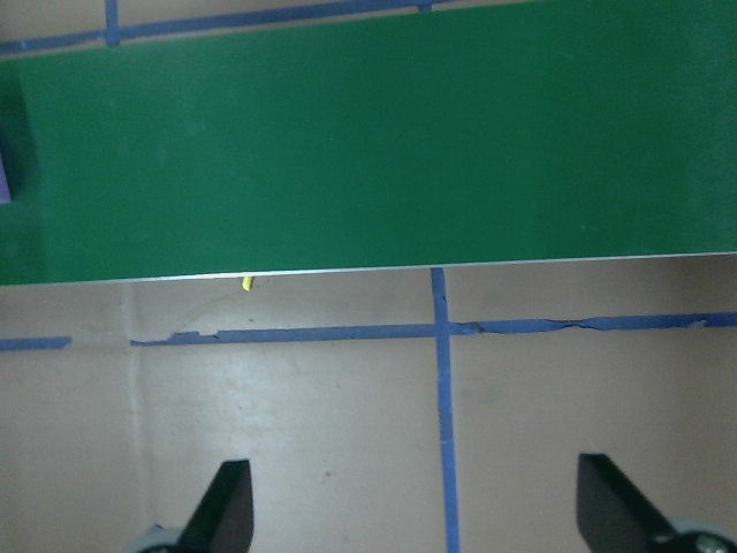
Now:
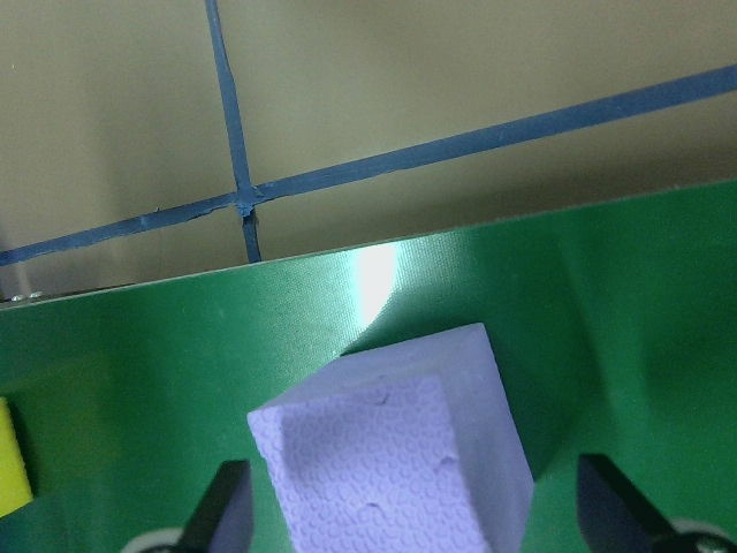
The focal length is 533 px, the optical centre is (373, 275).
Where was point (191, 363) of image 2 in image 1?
[67, 115]
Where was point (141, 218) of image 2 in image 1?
[22, 44]
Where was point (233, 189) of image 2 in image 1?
[105, 30]
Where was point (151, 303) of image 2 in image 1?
[41, 73]
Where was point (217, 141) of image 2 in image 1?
out of view
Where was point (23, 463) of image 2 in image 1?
out of view
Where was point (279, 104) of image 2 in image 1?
out of view
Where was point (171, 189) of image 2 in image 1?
[53, 24]
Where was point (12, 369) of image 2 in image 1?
out of view
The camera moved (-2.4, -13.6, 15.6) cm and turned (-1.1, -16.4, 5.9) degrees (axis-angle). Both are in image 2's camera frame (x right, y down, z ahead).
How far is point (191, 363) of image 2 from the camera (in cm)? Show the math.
In image 1: (67, 115)
Lens distortion: small
Without the rotation = (67, 115) rotated by (1.1, 16.4, -5.9) degrees = (231, 144)
Parallax in y = 144 - 363 = -219 px
Pixels from centre = 144 - 275 = -131 px
Depth = (focal length × move down - pixels from centre × move ahead) / parallax = (533 × (-13.6) - (-131) × 15.6) / (-219) = (-7248.8 - (-2043.6)) / (-219) = -5205.2 / (-219) = 23.8 cm
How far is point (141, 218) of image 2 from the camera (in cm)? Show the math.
In image 1: (22, 44)
Lens distortion: small
Without the rotation = (22, 44) rotated by (1.1, 16.4, -5.9) degrees = (190, 89)
Parallax in y = 89 - 218 = -129 px
Pixels from centre = 89 - 275 = -186 px
Depth = (focal length × move down - pixels from centre × move ahead) / parallax = (533 × (-13.6) - (-186) × 15.6) / (-129) = (-7248.8 - (-2901.6)) / (-129) = -4347.2 / (-129) = 33.7 cm
